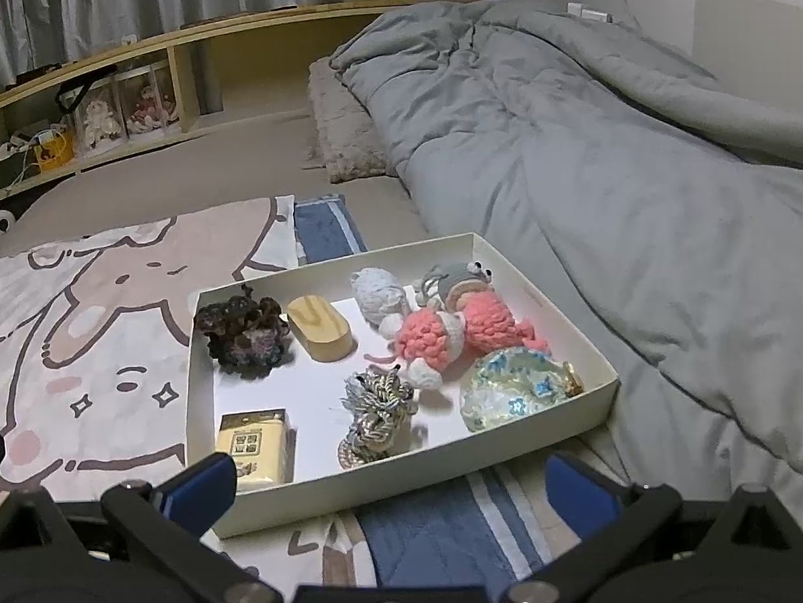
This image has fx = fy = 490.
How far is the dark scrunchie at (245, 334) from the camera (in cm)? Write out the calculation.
True size: about 8.1 cm
Edge pixels: (227, 298), (267, 375)
Size in pixels = sqrt((267 - 227)^2 + (375 - 298)^2) = 87 px
Depth = focal length * true size / size in pixels = 490 * 8.1 / 87 = 45.6 cm
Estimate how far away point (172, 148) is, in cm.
108.7
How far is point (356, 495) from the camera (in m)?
0.313
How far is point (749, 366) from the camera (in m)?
0.244
